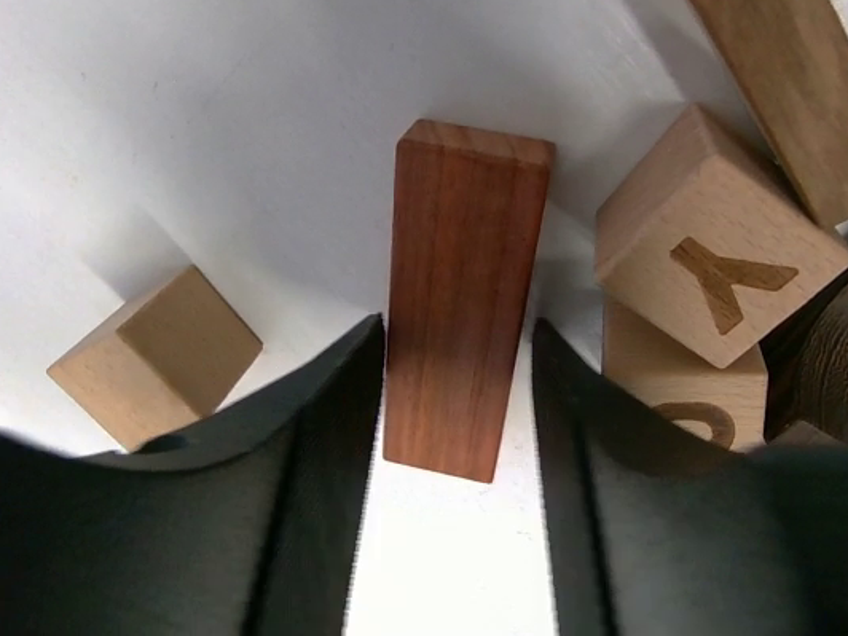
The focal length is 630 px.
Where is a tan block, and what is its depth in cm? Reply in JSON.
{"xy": [714, 404], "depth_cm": 11.4}
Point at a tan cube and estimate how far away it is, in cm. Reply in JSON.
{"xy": [158, 365], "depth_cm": 14.1}
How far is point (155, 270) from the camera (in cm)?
16.3
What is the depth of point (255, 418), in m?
0.087
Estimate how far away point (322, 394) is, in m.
0.097
